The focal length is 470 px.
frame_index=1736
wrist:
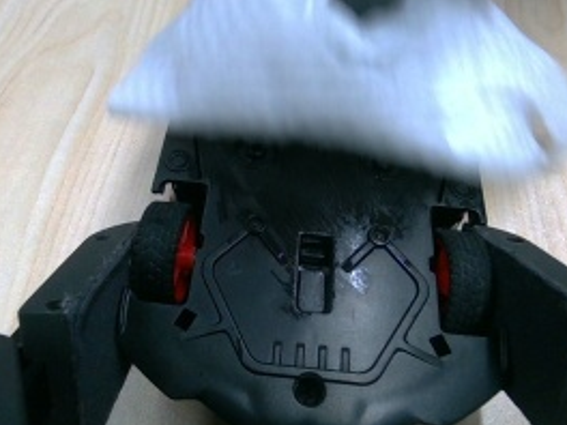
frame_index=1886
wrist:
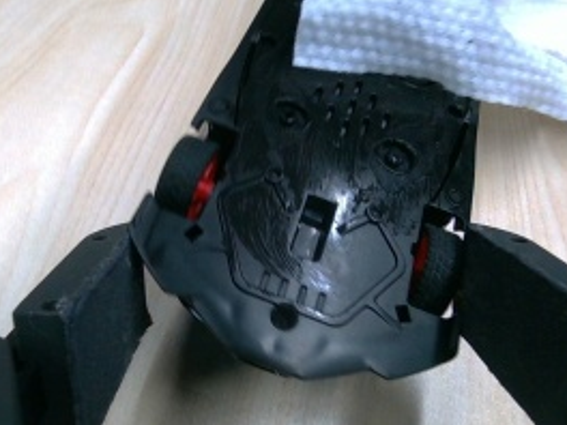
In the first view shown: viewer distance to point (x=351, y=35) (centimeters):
8.4
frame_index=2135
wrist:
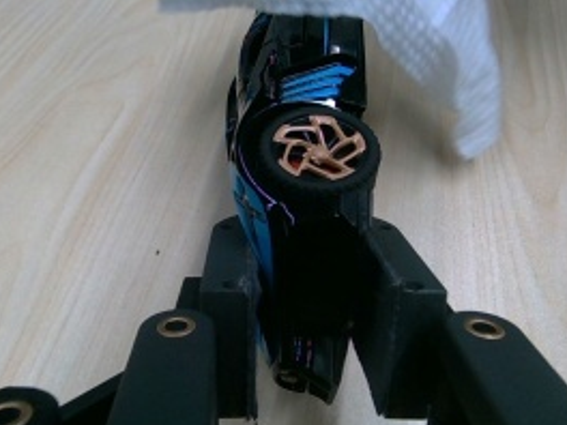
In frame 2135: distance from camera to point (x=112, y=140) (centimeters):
17.5
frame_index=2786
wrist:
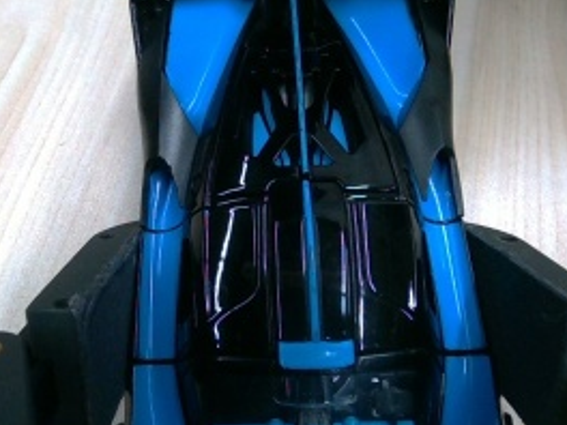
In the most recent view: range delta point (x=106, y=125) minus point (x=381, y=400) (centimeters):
5.2
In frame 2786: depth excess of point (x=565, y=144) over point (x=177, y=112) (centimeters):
3.9
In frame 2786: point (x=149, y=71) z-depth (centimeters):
8.5
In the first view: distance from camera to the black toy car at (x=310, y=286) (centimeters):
7.6
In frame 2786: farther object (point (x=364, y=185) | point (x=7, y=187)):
point (x=7, y=187)
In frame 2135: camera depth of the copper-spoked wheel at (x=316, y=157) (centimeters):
7.3
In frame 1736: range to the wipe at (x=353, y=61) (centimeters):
8.2
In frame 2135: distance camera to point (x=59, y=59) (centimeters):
20.4
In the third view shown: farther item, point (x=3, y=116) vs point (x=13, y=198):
point (x=3, y=116)
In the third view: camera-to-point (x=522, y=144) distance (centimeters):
17.8
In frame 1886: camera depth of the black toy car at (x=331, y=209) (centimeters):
8.7
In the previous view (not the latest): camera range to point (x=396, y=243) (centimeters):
8.5
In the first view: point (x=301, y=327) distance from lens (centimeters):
7.3
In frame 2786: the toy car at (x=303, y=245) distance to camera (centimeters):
7.2
